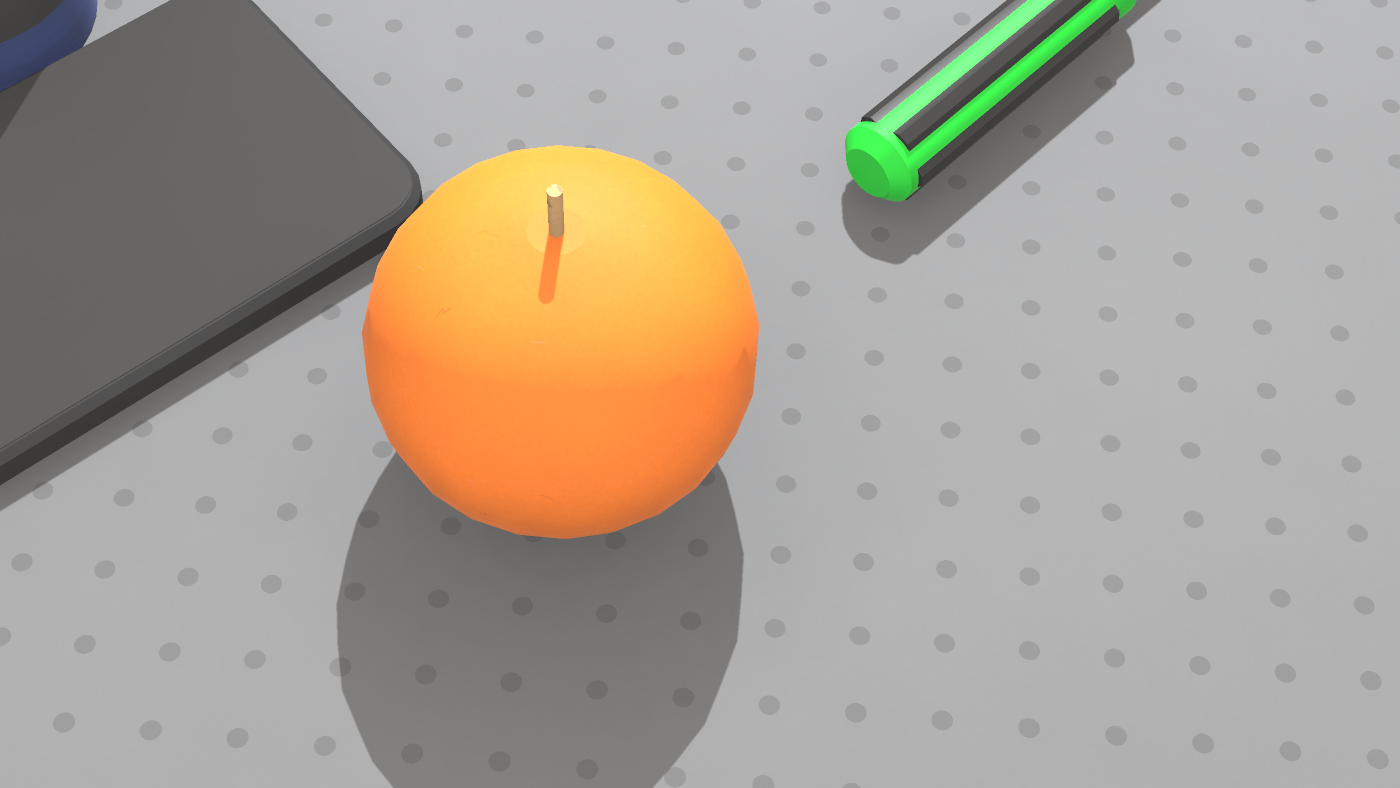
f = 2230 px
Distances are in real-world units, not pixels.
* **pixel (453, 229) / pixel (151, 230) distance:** 8.8 cm.
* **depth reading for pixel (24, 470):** 39.7 cm.
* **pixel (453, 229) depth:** 35.6 cm.
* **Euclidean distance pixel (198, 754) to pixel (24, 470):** 6.6 cm.
